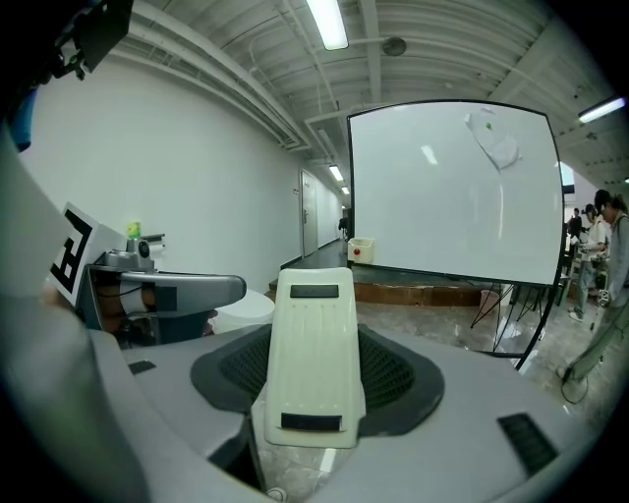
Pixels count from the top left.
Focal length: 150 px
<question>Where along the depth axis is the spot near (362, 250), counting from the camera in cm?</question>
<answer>70.9cm.</answer>
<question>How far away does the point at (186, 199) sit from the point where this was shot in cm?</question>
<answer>106.8cm.</answer>
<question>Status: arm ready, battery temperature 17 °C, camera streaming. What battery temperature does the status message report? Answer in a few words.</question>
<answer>17 °C</answer>
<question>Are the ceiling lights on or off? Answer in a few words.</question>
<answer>They are on.</answer>
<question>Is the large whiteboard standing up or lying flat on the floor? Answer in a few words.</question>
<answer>Standing up.</answer>
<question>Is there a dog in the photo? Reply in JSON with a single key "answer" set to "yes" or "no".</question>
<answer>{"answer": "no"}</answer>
